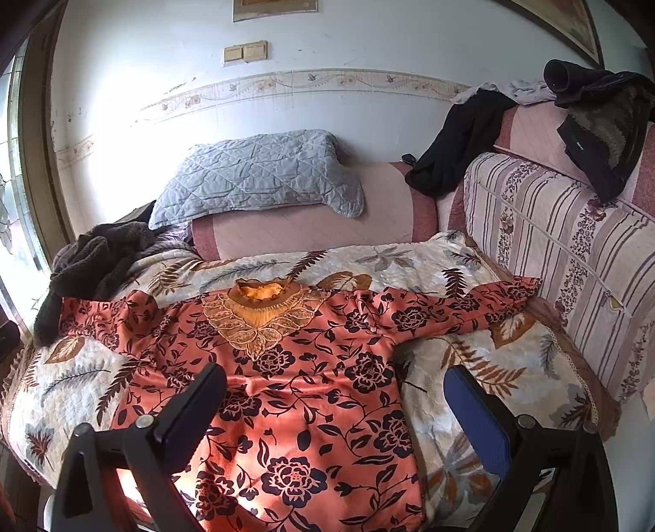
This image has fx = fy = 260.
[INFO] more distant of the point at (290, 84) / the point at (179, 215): The point at (290, 84).
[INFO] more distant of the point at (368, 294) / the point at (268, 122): The point at (268, 122).
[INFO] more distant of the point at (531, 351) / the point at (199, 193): The point at (199, 193).
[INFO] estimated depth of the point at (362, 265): 0.687 m.
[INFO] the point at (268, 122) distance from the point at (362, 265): 0.662 m.
